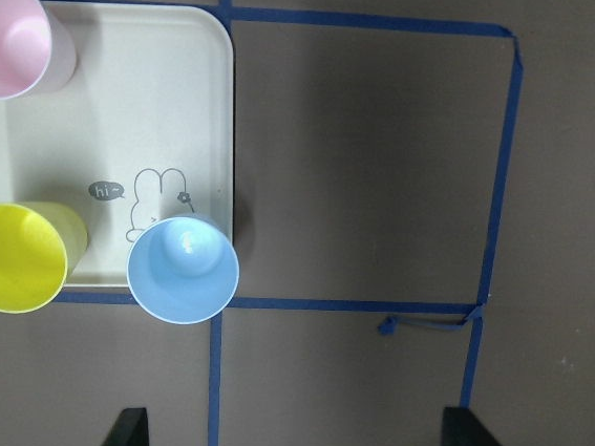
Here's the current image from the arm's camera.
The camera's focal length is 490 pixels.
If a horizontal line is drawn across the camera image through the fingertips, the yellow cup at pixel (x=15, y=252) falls above it.
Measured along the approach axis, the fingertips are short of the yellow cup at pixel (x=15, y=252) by 0.22 metres.
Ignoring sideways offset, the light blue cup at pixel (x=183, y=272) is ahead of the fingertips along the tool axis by 0.25 metres.
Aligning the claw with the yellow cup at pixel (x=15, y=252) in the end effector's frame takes 0.21 metres left and 0.03 metres up.
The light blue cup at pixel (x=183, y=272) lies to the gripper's left.
